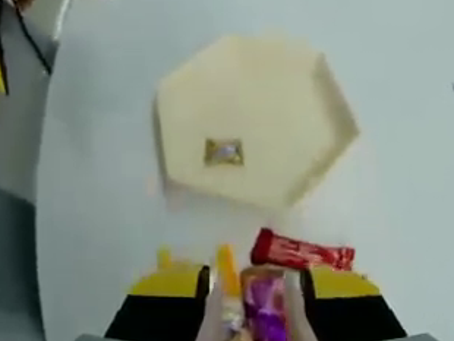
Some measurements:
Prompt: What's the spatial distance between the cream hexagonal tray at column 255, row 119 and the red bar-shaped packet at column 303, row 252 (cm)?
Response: approx. 15.4 cm

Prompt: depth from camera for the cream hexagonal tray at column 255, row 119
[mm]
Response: approx. 347 mm

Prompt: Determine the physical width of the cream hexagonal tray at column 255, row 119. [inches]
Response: approx. 8.4 in

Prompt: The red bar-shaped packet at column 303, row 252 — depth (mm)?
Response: approx. 273 mm

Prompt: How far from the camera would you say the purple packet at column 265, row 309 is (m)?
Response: approx. 0.240 m

